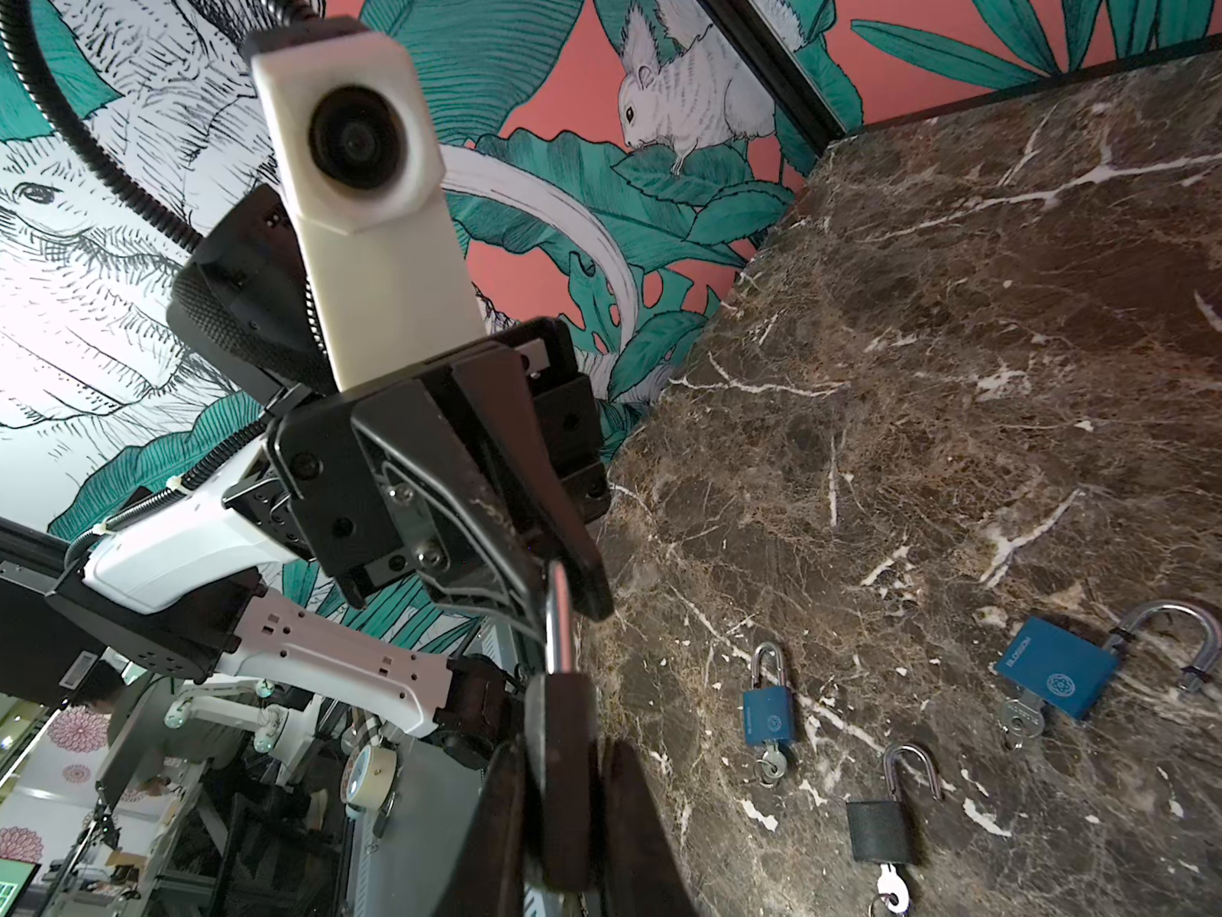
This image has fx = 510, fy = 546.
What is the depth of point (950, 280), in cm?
43.1
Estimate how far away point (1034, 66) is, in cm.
46.7
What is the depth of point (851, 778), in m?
0.32
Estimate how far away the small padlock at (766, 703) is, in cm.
36.6
